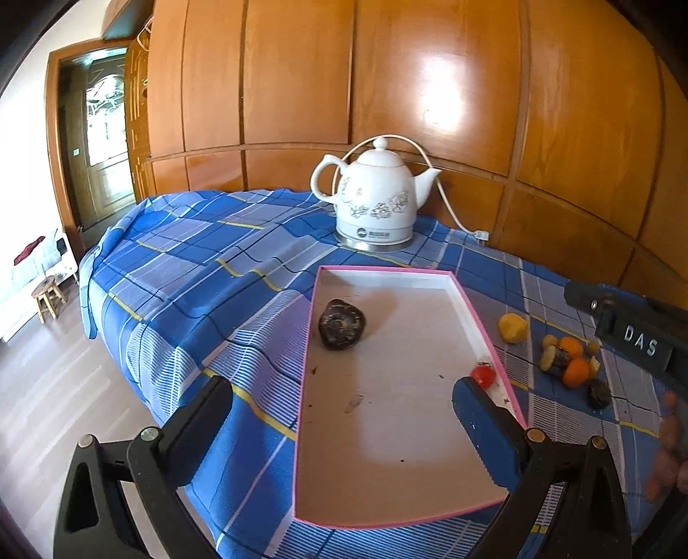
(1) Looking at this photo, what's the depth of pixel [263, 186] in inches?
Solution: 30.1 inches
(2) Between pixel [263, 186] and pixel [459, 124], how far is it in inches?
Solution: 23.7 inches
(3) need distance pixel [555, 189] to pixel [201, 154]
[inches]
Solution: 44.5 inches
